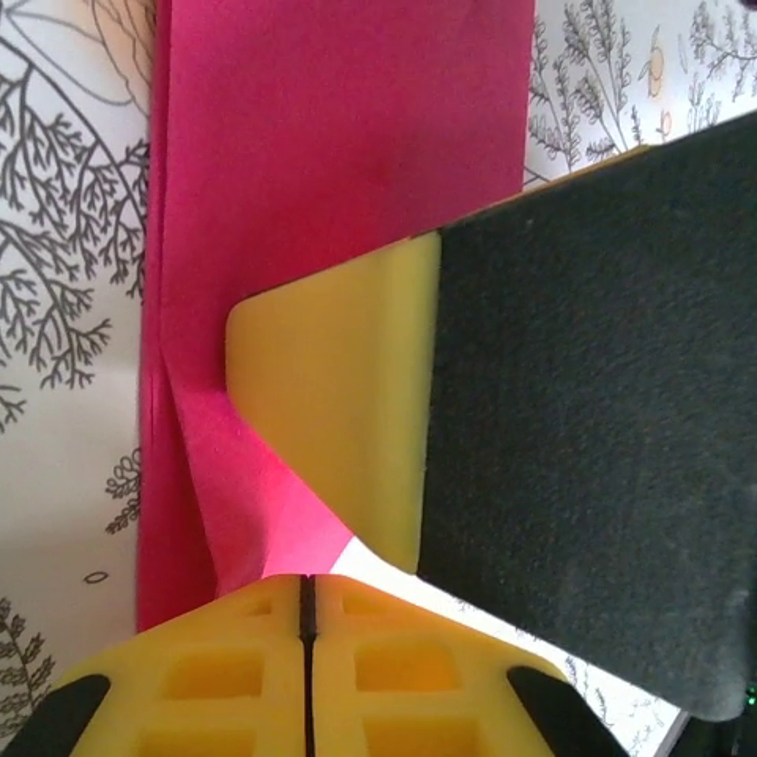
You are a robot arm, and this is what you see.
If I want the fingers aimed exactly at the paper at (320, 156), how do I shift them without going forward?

right by 0.2cm; up by 6.1cm

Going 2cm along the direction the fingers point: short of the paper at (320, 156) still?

yes

